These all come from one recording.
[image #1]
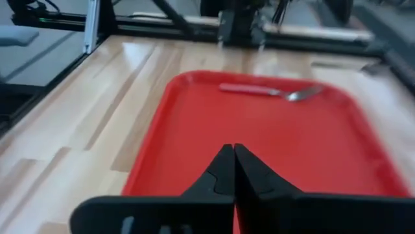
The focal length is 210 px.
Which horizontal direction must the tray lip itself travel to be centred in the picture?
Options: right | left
left

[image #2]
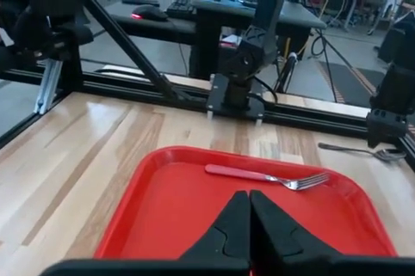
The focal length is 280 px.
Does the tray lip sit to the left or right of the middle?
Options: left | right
left

